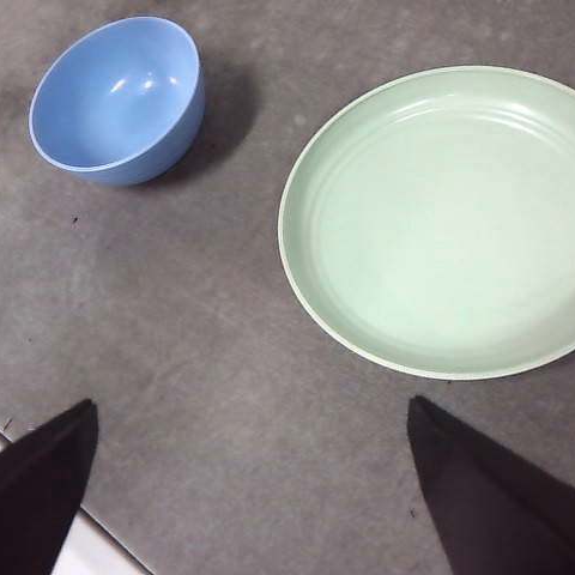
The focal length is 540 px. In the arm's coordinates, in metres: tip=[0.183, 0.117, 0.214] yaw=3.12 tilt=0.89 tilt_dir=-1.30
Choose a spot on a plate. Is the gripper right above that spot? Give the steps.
Plate: at (452, 230)
Going straight down, the gripper lands at: (374, 501)
Gap right in the picture ≈ 0.063 m
Gap up in the picture ≈ 0.149 m
Picture right, in the arm's axes = (cos(yaw), sin(yaw)) = (cos(3.12), sin(3.12)) = (-1.000, 0.022)
Picture up, in the arm's axes = (-sin(yaw), cos(yaw)) = (-0.022, -1.000)
Move = gap right × picture right + gap up × picture up = 0.063 × (-1.000, 0.022) + 0.149 × (-0.022, -1.000) = (-0.066, -0.148) m
New position = tip + move = (0.183, 0.117) + (-0.066, -0.148) = (0.117, -0.031) m
Distance to move = √((-0.066)² + (-0.148)²) = 0.162 m
Lined up (within 0.02 m)? 0.162 ≥ 0.02, so no
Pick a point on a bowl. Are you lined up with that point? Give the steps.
Bowl: at (116, 108)
Going straight down, the gripper lands at: (374, 501)
Gap right in the picture ≈ -0.173 m
Gap up in the picture ≈ 0.299 m
Picture right, in the arm's axes = (cos(yaw), sin(yaw)) = (cos(3.12), sin(3.12)) = (-1.000, 0.022)
Picture up, in the arm's axes = (-sin(yaw), cos(yaw)) = (-0.022, -1.000)
Move = gap right × picture right + gap up × picture up = -0.173 × (-1.000, 0.022) + 0.299 × (-0.022, -1.000) = (0.166, -0.303) m
New position = tip + move = (0.183, 0.117) + (0.166, -0.303) = (0.349, -0.186) m
Distance to move = √(0.166² + (-0.303)²) = 0.345 m
Lined up (within 0.02 m)? 0.345 ≥ 0.02, so no
